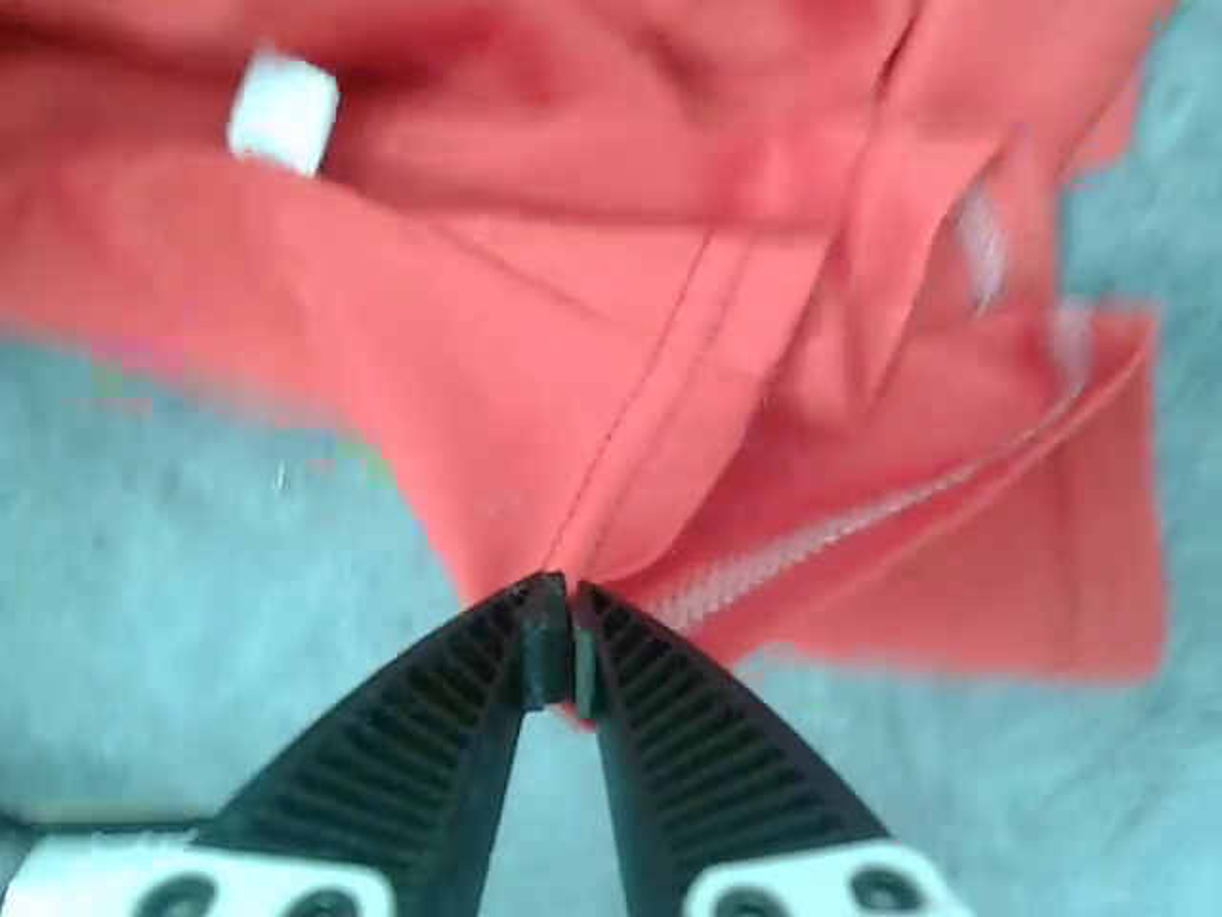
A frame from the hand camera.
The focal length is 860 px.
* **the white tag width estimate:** 1.8 cm.
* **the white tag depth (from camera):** 15.4 cm.
